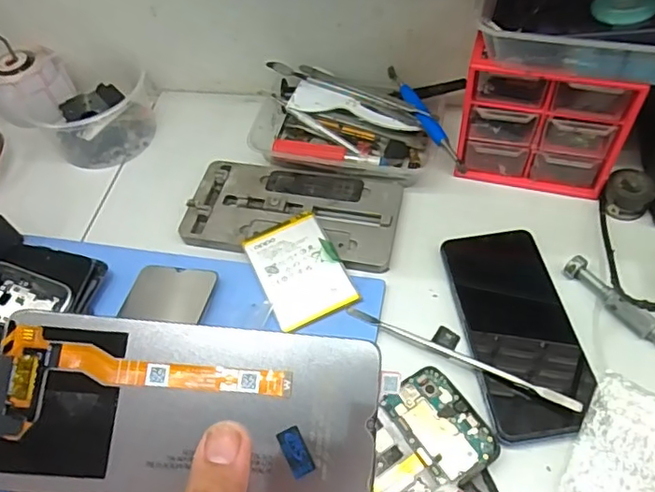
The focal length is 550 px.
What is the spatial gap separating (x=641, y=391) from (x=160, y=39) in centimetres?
51.6

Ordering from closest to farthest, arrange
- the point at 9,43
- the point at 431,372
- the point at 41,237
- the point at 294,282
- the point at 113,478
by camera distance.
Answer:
the point at 113,478
the point at 431,372
the point at 294,282
the point at 41,237
the point at 9,43

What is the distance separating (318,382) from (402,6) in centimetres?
37.1

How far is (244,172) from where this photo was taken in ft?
1.655

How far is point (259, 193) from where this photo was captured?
48.3 cm

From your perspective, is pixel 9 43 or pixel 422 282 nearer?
pixel 422 282

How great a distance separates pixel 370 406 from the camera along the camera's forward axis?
0.780ft

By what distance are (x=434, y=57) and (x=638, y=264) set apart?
0.248m

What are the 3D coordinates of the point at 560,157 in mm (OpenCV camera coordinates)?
(193, -73, 455)

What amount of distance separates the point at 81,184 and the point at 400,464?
0.385 m

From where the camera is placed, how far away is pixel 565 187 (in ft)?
1.545

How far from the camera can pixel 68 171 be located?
1.775 feet

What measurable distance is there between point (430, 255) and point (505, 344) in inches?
11.12

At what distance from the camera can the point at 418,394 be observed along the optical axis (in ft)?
1.199

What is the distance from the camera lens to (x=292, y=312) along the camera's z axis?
1.347ft

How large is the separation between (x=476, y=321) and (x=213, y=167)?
269 mm

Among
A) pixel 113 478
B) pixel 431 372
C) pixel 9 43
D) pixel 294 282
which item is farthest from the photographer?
pixel 9 43

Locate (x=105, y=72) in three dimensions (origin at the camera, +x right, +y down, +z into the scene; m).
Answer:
(-0.234, -0.183, 0.591)

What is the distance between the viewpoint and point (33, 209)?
51.3 cm

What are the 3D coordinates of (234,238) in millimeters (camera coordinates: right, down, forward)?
(-76, -7, 460)

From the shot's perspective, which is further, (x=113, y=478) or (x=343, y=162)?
(x=343, y=162)

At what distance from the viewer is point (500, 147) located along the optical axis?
1.512 ft

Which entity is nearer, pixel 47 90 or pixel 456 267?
pixel 456 267
